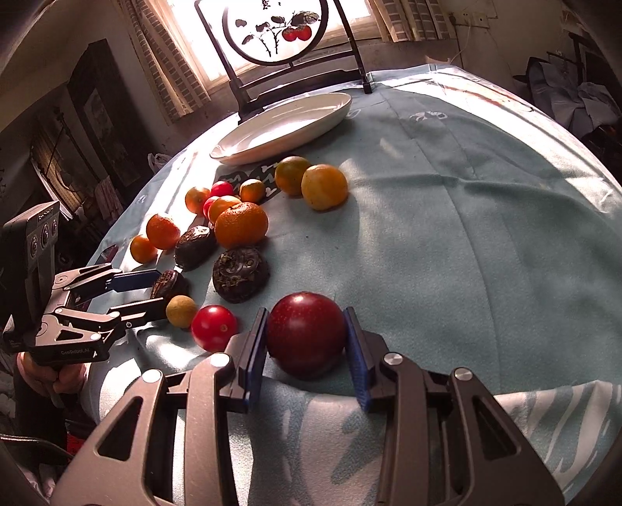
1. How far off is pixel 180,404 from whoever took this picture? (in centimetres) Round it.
6 cm
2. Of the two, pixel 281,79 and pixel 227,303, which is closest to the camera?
pixel 227,303
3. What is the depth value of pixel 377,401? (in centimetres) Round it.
6 cm
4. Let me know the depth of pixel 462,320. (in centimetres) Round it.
10 cm
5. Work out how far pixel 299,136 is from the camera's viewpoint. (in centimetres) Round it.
27 cm
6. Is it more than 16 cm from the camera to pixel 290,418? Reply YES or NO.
NO
